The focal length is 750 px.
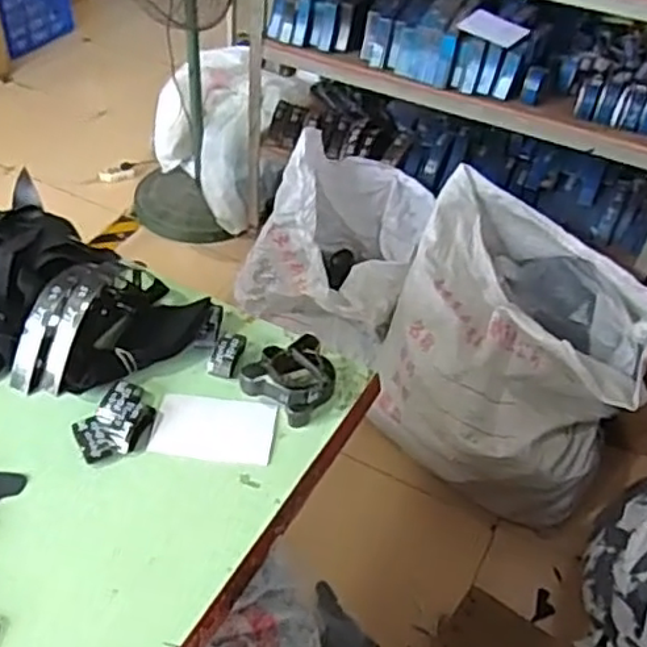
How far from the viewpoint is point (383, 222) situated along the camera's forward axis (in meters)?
1.92

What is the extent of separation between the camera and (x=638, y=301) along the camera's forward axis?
5.379ft

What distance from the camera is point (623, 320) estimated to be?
1641 mm

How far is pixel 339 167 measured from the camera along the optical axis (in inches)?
72.34

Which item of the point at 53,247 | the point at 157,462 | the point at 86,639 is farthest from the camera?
the point at 53,247

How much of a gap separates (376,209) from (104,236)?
0.99 metres

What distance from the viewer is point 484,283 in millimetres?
1692

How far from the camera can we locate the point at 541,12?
1704mm

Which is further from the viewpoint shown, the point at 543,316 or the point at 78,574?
the point at 543,316

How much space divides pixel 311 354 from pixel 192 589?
0.35 meters

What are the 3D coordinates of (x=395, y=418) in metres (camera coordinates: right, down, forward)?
(0.163, 0.219, 1.726)

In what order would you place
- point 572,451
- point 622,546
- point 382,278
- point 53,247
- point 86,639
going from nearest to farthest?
1. point 86,639
2. point 53,247
3. point 622,546
4. point 572,451
5. point 382,278

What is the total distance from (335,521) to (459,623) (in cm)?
43.8

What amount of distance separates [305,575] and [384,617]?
0.27m

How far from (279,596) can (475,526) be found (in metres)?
0.90

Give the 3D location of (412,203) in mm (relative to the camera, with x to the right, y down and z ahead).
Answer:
(221, -300, 1903)

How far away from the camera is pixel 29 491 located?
34.99 inches

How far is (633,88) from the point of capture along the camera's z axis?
5.130ft

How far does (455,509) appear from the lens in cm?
176.6

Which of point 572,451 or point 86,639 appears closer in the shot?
point 86,639

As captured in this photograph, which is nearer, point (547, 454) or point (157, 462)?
point (157, 462)

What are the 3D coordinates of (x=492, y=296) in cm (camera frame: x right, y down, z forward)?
(37.5, -5.9, 169.1)

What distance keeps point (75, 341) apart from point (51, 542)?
0.27 metres
